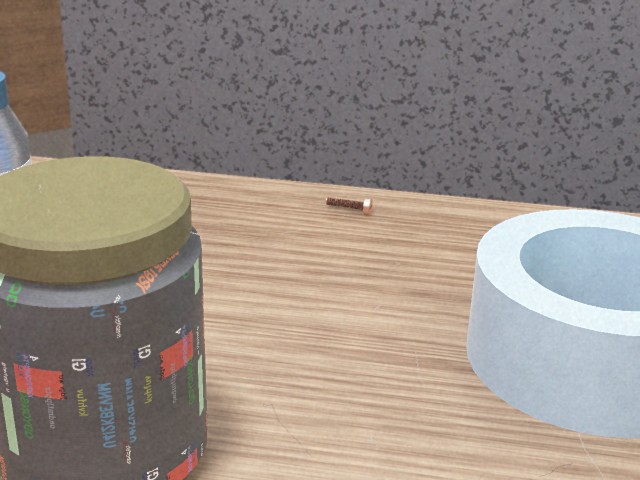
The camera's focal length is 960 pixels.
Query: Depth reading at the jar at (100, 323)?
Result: 29.9cm
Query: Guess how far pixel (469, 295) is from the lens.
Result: 48.3cm
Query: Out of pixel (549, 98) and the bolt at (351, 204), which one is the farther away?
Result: pixel (549, 98)
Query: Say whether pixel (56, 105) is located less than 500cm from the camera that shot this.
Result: yes
